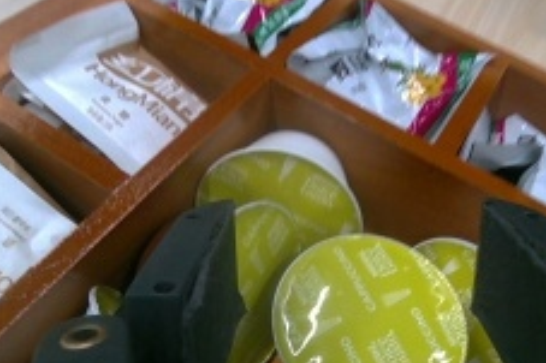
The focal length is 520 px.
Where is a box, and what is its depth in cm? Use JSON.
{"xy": [422, 191], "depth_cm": 16.9}
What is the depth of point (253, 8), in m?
0.20
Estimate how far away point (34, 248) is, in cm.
14.4
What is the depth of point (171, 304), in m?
0.07
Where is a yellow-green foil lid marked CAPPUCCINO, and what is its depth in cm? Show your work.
Position in the image: (369, 323)
Opposite edges: (275, 328), (465, 328)
Size in pixels = 465 - 275 = 190 px
Physical size: about 5.2 cm
Depth = focal length * physical size / size in pixels = 520 * 5.2 / 190 = 14.2 cm
